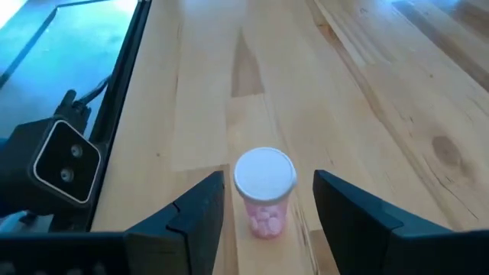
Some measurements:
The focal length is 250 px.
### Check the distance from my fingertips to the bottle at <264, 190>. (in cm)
0.9 centimetres.

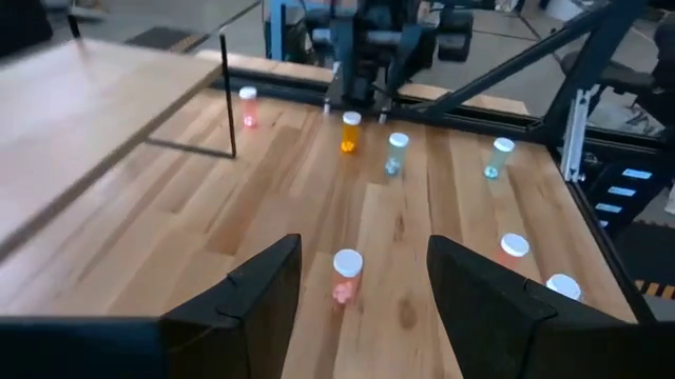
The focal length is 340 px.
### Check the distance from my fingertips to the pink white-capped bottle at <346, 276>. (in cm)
21.3 centimetres.

